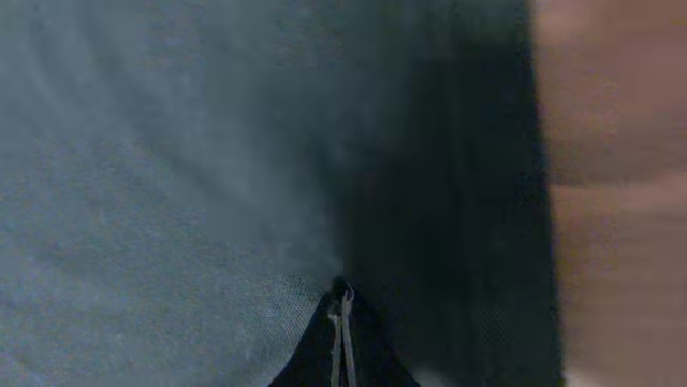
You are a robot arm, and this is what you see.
Input: If I'm looking through this camera, how far away is point [392, 233], in mm? Roughly is fine. Reply in plain English.
Output: Point [392, 233] has a depth from the camera of 86 mm.
Input: 100 mm — is point [392, 57] closer than that to the camera? (Y/N)
Output: Y
Input: Is the fabric located at [161, 161] more than 50 mm from where the picture was taken? (Y/N)
Output: Y
Input: Is point [361, 159] less than 200 mm from the camera? (Y/N)
Output: Y
Input: Tell me the distance from the viewpoint to point [604, 217]. Answer in mm. Roughly is fine. Reply in plain English.
Output: By my estimate, point [604, 217] is 72 mm from the camera.
Input: Tell me how far it is between the fabric located at [161, 161] and point [392, 57]. Answer in mm. Roughly is fine. Reply in plain English.
Output: A straight line from the fabric located at [161, 161] to point [392, 57] would be 75 mm long.
Input: Order point [521, 143] and point [108, 152] by distance to the camera: which is closest? Reply in plain English.
Output: Of point [521, 143] and point [108, 152], the lower depth value goes to point [521, 143].
